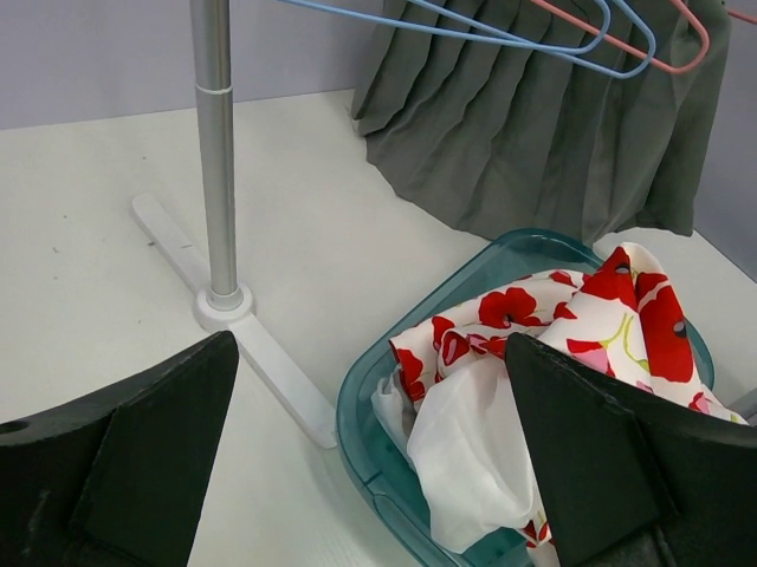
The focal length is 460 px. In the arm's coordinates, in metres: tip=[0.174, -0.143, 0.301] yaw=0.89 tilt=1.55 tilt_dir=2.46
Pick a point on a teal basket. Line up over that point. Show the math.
Teal basket: pixel (380, 471)
Going straight down, the gripper lands at: (318, 533)
Offset right in the image ≈ 0.038 m
Offset up in the image ≈ 0.028 m
Image right, in the arm's axes = (cos(yaw), sin(yaw)) = (cos(0.89), sin(0.89)) = (0.629, 0.777)
Image up, in the arm's axes = (-sin(yaw), cos(yaw)) = (-0.777, 0.629)
Move = offset right * image right + offset up * image up = 0.038 * (0.629, 0.777) + 0.028 * (-0.777, 0.629) = (0.002, 0.047) m
Goal = tip + move = (0.174, -0.143) + (0.002, 0.047) = (0.176, -0.096) m
Distance to move = sqrt(0.002^2 + 0.047^2) = 0.047 m
Lined up before moving (within 0.02 m)? 0.047 >= 0.02, so no
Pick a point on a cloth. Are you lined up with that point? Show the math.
Cloth: pixel (616, 318)
Going straight down, the gripper lands at: (318, 533)
Offset right in the image ≈ 0.156 m
Offset up in the image ≈ 0.080 m
Image right, in the arm's axes = (cos(yaw), sin(yaw)) = (cos(0.89), sin(0.89)) = (0.629, 0.777)
Image up, in the arm's axes = (-sin(yaw), cos(yaw)) = (-0.777, 0.629)
Move = offset right * image right + offset up * image up = 0.156 * (0.629, 0.777) + 0.080 * (-0.777, 0.629) = (0.036, 0.172) m
Goal = tip + move = (0.174, -0.143) + (0.036, 0.172) = (0.210, 0.029) m
Distance to move = sqrt(0.036^2 + 0.172^2) = 0.176 m
Lined up (within 0.02 m)? 0.176 >= 0.02, so no
